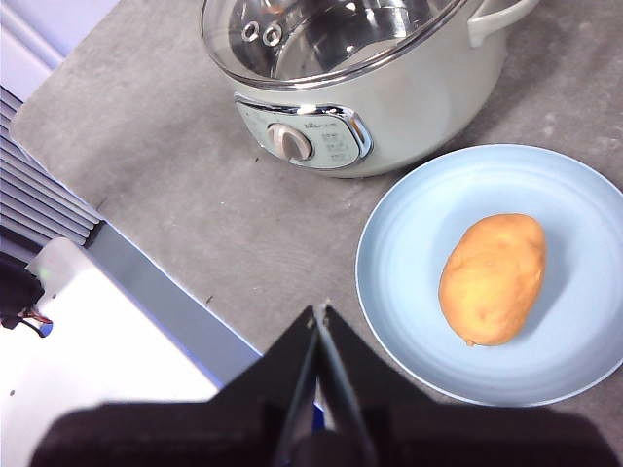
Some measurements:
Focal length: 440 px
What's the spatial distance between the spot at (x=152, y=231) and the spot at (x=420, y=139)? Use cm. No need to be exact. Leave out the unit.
30

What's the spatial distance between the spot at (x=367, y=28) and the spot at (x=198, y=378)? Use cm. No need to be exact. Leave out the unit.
39

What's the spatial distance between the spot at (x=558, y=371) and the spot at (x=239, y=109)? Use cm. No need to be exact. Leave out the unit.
31

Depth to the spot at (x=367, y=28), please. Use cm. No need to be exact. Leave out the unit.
46

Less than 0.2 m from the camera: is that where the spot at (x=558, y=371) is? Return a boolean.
False

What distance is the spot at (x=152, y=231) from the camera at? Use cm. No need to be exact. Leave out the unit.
48

